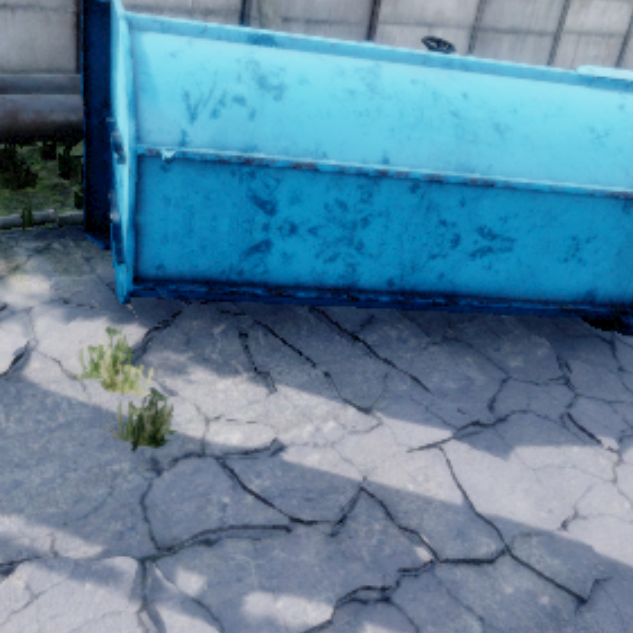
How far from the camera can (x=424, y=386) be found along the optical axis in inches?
270

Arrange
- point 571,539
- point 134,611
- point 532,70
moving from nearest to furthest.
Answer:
point 134,611, point 571,539, point 532,70

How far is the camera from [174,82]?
5.88m

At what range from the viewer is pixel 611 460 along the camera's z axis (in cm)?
640

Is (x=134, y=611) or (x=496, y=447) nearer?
(x=134, y=611)

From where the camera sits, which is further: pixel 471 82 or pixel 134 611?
pixel 471 82

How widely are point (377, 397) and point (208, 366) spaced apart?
5.17 ft

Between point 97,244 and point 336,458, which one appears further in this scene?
point 97,244

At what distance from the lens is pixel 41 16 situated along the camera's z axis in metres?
10.7

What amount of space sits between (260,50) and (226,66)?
45 cm

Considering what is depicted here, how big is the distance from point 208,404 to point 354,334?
5.97 ft

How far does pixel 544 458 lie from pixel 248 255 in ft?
10.3

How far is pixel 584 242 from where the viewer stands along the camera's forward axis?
6.92 m

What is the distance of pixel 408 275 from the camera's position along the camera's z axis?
22.7 ft

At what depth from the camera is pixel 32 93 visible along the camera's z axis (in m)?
9.36

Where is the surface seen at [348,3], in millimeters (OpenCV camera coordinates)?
(619, -6109, 13535)

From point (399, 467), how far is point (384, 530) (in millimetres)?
691

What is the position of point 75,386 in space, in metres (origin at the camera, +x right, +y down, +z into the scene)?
(-2.01, 0.56, 6.16)

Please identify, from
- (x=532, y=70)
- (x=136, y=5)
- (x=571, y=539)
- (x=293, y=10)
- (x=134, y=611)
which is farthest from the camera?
(x=293, y=10)

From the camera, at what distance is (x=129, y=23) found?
20.3ft

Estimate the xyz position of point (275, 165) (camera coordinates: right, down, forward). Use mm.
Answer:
(-333, -1278, 5946)

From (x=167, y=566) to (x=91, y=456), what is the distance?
1162mm

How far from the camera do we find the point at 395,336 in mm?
7564
